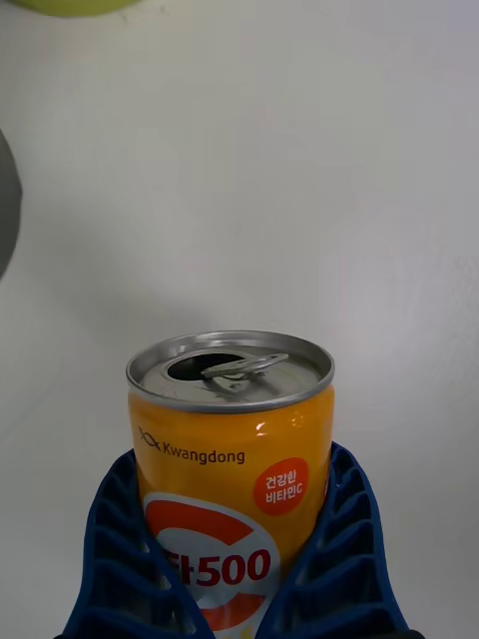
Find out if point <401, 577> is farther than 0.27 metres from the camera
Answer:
no
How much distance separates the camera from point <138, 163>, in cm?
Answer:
20.8 centimetres
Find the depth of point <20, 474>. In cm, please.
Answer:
21.6 centimetres
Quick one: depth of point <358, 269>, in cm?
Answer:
20.1 centimetres
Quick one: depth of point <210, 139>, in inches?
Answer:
8.1 inches
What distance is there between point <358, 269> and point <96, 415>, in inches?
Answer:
6.3 inches
